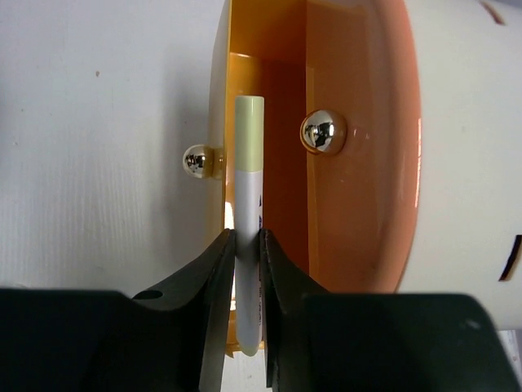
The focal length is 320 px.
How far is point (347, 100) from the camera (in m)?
0.15
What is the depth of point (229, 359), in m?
0.33
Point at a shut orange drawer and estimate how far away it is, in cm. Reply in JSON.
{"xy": [359, 163], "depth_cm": 13.9}
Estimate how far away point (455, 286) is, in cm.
13.0
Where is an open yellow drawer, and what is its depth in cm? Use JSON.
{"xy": [245, 73], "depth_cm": 25.5}
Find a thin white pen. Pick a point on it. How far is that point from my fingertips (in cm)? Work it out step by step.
Where the fingertips would meet: pixel (247, 236), depth ~ 14.9 cm
Thin white pen: pixel (247, 204), depth ~ 13.6 cm
Forward = object depth - fingertip depth = 13.6 - 14.9 = -1.3 cm
Right of the fingertips ~ 0.0 cm
Down from the fingertips ~ -1.5 cm
Total distance = sqrt(forward**2 + right**2 + down**2) = sqrt((-1.3)**2 + 0.0**2 + (-1.5)**2) = 2.0 cm
